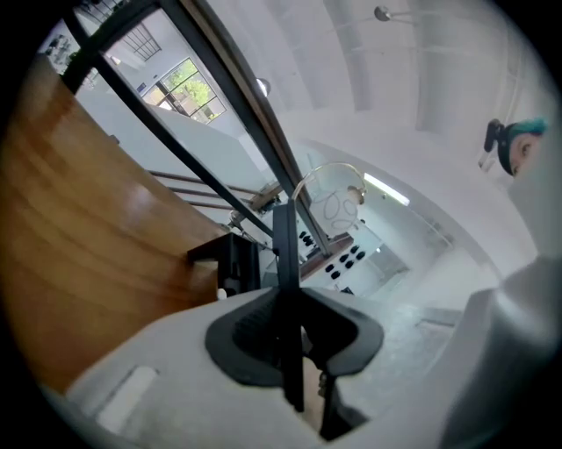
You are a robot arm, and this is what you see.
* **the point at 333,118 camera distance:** 9.0 feet.
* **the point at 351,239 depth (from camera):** 4.3 feet.
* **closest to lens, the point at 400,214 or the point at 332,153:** The point at 332,153.
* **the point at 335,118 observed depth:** 8.8 feet.
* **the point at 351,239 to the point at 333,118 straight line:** 10.5 feet.
